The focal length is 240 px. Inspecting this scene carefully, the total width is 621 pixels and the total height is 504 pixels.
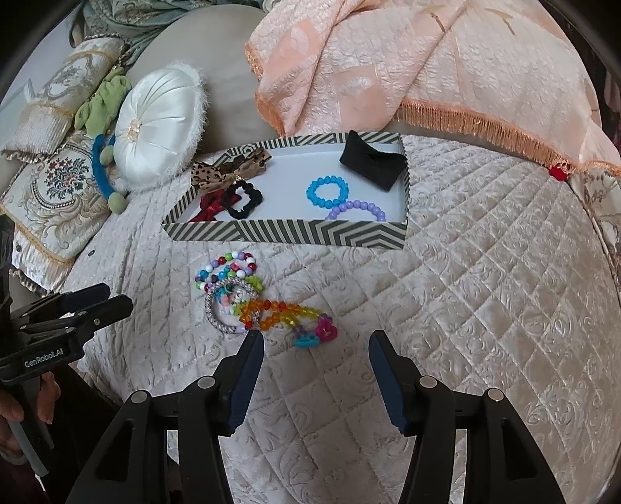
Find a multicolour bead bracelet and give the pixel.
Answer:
(225,266)

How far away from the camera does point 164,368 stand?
0.194m

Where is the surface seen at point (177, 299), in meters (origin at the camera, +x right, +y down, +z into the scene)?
(-0.157, 0.028, 0.246)

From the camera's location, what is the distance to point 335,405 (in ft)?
0.492

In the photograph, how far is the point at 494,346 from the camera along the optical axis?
14.6 cm

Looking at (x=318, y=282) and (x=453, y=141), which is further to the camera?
(x=453, y=141)

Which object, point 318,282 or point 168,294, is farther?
point 168,294

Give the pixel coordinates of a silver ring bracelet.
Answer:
(223, 306)

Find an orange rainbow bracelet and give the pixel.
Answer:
(287, 316)

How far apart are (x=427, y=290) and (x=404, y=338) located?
0.166 feet

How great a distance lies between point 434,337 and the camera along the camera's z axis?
0.165 m

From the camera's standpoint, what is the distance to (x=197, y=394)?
0.220 feet

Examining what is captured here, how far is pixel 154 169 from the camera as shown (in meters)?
0.462

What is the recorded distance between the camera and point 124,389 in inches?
7.77

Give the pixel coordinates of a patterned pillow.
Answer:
(54, 198)

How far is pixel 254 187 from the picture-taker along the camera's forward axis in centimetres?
35.2

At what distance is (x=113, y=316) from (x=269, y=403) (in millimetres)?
138

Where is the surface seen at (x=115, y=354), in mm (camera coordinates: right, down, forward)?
(-259, 104, 222)

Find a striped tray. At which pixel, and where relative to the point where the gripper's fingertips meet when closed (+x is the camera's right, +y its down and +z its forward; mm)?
[287, 235], offset (-27, -79, 119)

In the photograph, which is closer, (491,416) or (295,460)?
(491,416)

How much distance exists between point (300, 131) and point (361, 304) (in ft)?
1.420

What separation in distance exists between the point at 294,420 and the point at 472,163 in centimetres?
42.3
